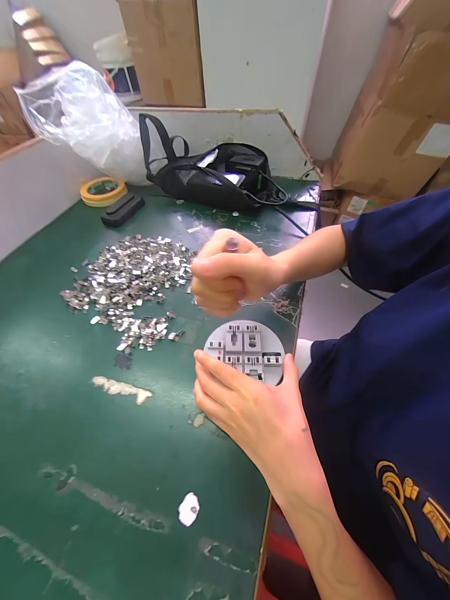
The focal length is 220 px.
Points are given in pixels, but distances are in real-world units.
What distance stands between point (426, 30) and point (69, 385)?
1.58 m

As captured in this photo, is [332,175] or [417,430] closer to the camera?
[417,430]

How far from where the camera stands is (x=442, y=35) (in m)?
0.82

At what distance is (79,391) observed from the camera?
10.88 inches

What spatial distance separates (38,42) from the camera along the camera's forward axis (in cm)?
141.0

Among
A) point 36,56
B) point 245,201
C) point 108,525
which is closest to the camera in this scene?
point 108,525

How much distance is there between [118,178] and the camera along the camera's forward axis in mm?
549

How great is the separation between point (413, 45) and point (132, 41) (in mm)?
1261

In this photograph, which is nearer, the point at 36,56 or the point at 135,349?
the point at 135,349

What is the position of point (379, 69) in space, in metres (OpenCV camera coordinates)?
(0.665, -0.994, 0.936)

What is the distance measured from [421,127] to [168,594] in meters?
1.58

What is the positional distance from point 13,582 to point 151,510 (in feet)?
0.39

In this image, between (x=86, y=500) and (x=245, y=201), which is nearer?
(x=86, y=500)

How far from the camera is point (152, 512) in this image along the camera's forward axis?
206 mm

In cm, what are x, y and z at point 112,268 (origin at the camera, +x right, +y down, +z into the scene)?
(-20.1, -5.6, 38.6)

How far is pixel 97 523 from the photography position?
20.3 cm

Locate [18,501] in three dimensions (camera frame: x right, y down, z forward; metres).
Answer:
(-0.205, 0.200, 0.215)

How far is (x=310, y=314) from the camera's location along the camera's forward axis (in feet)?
2.64

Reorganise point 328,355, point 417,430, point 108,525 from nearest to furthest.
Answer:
1. point 417,430
2. point 108,525
3. point 328,355

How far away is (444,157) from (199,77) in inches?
51.84

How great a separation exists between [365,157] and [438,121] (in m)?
0.27

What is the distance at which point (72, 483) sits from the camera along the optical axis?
0.22m

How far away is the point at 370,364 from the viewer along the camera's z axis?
0.25 m
